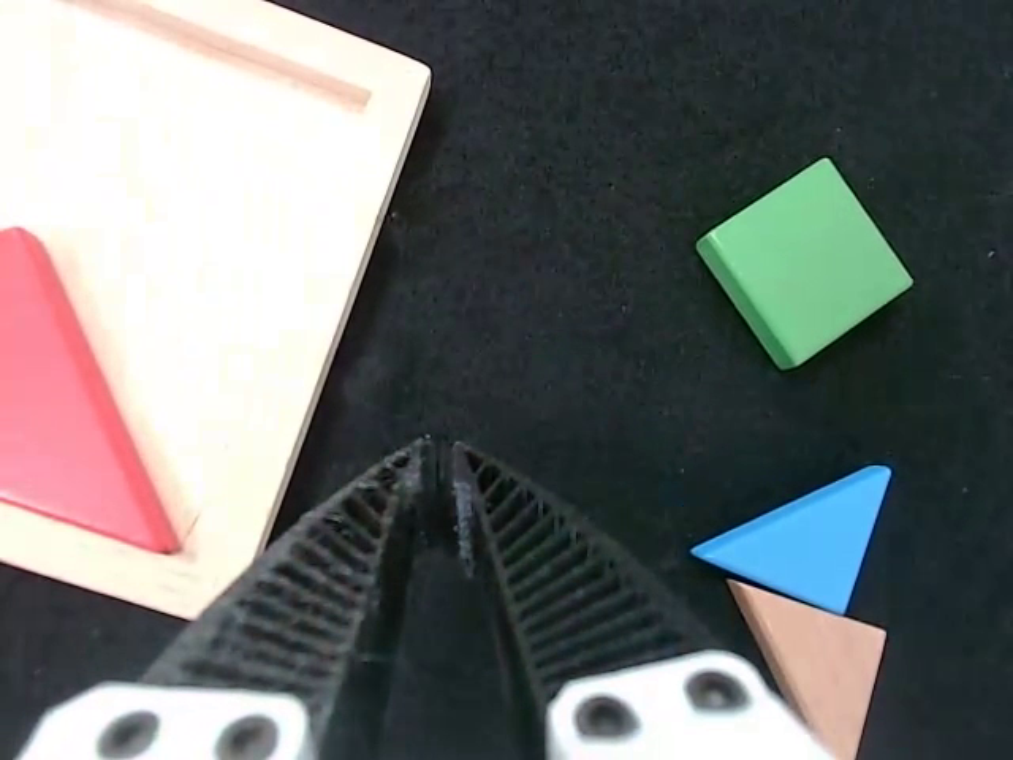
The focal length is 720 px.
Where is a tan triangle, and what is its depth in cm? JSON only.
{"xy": [825, 656], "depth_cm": 15.3}
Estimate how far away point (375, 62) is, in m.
0.16
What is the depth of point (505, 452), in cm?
15.7
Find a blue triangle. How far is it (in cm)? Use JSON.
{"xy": [803, 550], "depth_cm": 15.6}
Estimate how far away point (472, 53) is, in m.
0.17
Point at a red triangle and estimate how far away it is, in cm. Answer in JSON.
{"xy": [72, 467], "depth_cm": 13.9}
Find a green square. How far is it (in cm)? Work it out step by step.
Pixel: (803, 262)
Opposite edges: (738, 310), (869, 218)
Span in the image = √((869 - 738)² + (310 - 218)²) = 160 px
Actual span ≈ 3.7 cm
Depth = focal length · actual span / span in the image = 720 · 3.7 / 160 = 16.6 cm
